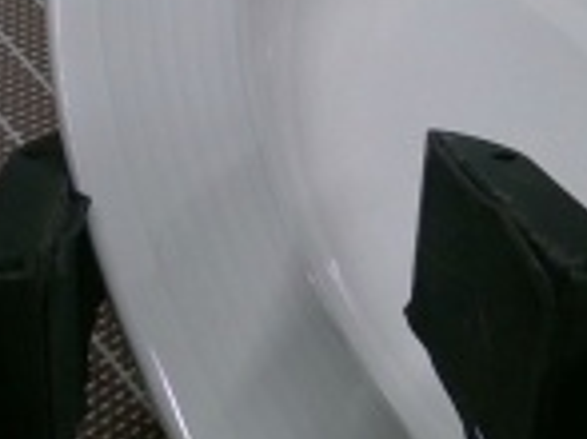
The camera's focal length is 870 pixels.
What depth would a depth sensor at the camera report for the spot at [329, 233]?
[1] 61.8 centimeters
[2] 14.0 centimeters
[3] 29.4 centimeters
[2]

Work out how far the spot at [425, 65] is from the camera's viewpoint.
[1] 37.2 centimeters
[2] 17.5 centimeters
[2]

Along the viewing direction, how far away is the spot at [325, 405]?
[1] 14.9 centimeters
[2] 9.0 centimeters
[2]

